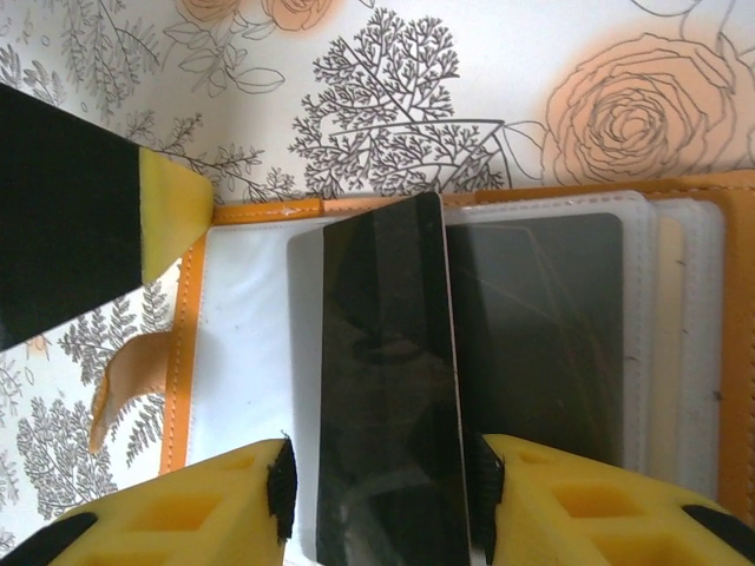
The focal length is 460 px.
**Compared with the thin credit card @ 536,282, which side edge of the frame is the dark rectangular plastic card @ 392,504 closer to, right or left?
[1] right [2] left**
[2] left

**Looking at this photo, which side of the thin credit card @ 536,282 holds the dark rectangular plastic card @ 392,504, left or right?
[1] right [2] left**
[2] left

